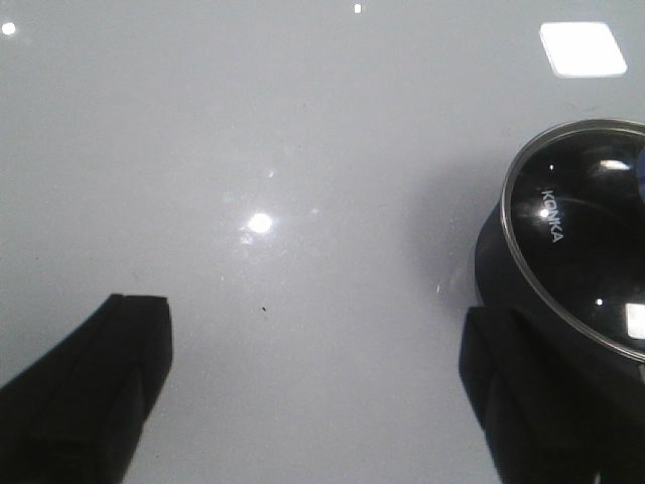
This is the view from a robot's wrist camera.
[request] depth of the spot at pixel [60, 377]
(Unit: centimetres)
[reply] 8.2 cm or so.
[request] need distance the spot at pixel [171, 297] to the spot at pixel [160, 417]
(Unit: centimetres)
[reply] My estimate is 8.4 cm.
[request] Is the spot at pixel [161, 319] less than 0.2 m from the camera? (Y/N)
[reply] Y
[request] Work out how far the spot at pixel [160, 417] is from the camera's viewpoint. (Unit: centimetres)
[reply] Approximately 33.4 cm.
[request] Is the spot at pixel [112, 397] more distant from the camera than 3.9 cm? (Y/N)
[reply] Y
